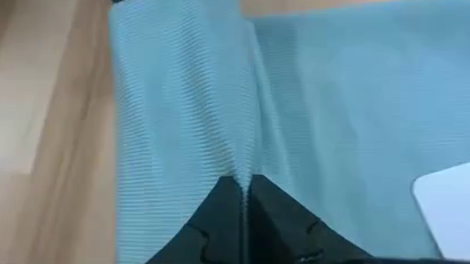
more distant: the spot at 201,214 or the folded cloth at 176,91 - The folded cloth at 176,91.
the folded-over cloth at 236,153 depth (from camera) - 11.8 centimeters.
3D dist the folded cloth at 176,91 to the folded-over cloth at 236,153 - 3.3 centimeters.
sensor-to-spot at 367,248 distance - 13.5 centimeters.
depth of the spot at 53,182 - 14.6 centimeters.
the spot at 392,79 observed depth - 15.3 centimeters.
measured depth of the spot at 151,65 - 13.5 centimeters.
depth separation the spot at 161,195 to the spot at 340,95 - 2.5 centimeters.
